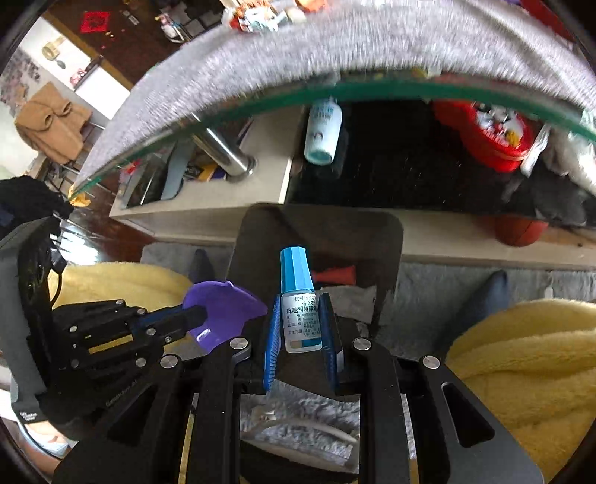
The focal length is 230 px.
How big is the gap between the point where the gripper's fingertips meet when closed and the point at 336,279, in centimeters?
9.6

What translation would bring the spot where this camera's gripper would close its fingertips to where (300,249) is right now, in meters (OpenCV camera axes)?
(0.000, -0.034, -0.001)

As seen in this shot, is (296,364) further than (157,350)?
Yes

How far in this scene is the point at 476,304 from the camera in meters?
0.31

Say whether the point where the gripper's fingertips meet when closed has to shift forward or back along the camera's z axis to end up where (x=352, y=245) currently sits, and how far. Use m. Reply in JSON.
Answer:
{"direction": "forward", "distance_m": 0.093}

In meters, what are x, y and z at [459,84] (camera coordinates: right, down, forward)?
(0.077, -0.077, 0.068)

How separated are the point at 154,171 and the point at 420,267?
1.925 ft

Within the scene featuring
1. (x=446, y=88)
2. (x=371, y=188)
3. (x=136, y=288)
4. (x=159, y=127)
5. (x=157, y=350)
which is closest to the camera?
(x=446, y=88)

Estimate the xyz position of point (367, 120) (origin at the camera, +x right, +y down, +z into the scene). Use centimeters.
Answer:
(9.9, -17.7, 28.2)

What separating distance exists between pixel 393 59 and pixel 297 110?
0.28 m

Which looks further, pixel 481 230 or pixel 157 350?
pixel 481 230

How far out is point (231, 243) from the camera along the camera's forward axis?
0.53 m

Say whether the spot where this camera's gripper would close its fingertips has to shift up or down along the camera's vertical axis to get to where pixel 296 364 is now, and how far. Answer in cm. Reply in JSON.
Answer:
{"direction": "down", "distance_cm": 8.2}

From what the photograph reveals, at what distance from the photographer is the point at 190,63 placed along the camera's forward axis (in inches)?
8.40

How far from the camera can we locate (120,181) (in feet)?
1.65

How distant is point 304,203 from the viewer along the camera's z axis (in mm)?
277

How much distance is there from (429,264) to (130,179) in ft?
2.37

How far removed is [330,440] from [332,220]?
1.412 ft

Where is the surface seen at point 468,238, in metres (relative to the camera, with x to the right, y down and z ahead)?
(0.292, -0.011, 0.314)

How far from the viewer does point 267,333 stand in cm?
8.6

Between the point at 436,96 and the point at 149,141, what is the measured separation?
21.4cm

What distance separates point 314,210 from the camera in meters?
0.25

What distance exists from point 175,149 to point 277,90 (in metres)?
0.41

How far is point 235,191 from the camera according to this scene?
12.32 inches

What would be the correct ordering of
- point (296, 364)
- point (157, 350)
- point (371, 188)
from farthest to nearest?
1. point (371, 188)
2. point (296, 364)
3. point (157, 350)

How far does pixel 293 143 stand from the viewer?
0.31 m

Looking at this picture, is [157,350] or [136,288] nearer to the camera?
[157,350]
